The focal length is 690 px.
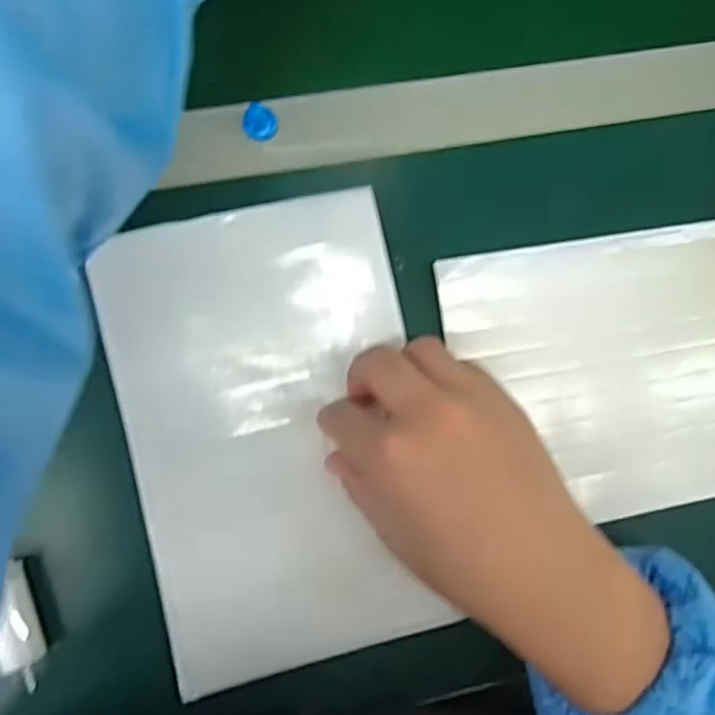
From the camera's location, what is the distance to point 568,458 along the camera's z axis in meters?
0.372

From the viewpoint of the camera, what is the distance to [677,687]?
0.897ft

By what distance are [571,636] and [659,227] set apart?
0.233 m

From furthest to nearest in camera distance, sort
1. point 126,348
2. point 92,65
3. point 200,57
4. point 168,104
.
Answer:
point 200,57
point 126,348
point 168,104
point 92,65

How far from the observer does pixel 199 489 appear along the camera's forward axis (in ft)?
1.241

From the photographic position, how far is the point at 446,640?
1.263ft

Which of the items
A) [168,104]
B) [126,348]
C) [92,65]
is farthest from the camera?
[126,348]

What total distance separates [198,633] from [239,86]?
33.3 centimetres

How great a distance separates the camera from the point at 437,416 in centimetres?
30.0

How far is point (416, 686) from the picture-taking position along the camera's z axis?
0.381 meters

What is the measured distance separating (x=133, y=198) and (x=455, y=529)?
0.186 meters

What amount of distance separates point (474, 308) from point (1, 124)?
0.240 metres

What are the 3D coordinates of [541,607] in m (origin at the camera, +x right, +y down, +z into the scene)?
(0.074, 0.099, 0.274)

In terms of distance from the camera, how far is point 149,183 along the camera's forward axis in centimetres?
29.3

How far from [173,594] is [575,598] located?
206mm

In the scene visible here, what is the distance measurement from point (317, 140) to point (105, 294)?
5.52 inches

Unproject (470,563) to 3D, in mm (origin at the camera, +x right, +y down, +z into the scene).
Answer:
(47, 83, 283)

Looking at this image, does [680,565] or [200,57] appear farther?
[200,57]

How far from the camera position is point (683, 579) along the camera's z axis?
30.1cm

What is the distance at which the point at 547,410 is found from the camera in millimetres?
375

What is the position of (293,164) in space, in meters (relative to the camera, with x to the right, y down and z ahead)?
(-0.034, -0.109, 0.392)

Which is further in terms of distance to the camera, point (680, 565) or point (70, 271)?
point (680, 565)

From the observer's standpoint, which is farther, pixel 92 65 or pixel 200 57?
pixel 200 57
